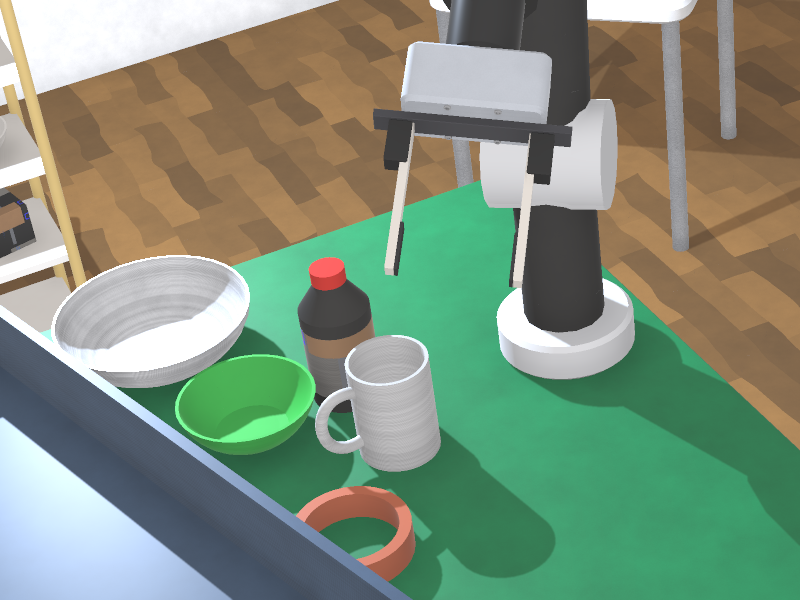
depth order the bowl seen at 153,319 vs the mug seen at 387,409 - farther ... The bowl
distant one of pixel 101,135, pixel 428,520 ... Pixel 101,135
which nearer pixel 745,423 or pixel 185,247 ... Pixel 745,423
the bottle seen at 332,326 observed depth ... 1.53 m
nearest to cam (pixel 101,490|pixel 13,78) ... Pixel 101,490
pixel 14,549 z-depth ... 1.49 m
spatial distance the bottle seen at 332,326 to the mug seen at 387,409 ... 0.10 m
